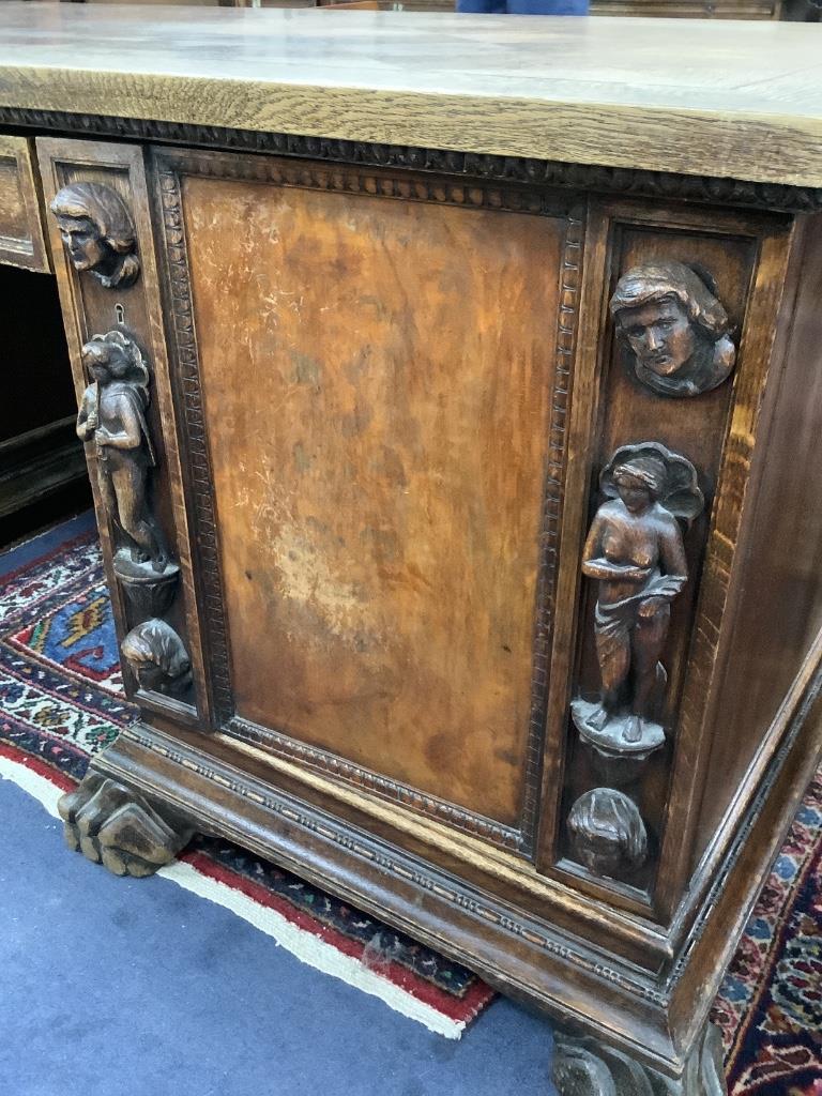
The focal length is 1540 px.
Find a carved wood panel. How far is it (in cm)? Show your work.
Position in the image: (340, 470)
Endpoints: (335, 174), (435, 816)
Size in the image = √((435 − 335)² + (816 − 174)²) = 650 px
True size ≈ 50.4 cm
Distance = focal length × true size / size in the image = 1540 × 50.4 / 650 = 119.4 cm
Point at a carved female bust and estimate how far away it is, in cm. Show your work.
Position in the image: (673, 328)
Endpoints: (639, 267), (709, 391)
Size in the image = √((709 − 639)² + (391 − 267)²) = 142 px
True size ≈ 9.2 cm
Distance = focal length × true size / size in the image = 1540 × 9.2 / 142 = 99.8 cm
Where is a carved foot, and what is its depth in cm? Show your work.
Position in the image: (121, 827)
Endpoints: (59, 802), (177, 853)
Size in the image = √((177 − 59)² + (853 − 802)²) = 129 px
True size ≈ 12.4 cm
Distance = focal length × true size / size in the image = 1540 × 12.4 / 129 = 148.0 cm
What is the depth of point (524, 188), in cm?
103.7
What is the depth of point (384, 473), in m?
1.197
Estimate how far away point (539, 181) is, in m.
1.016
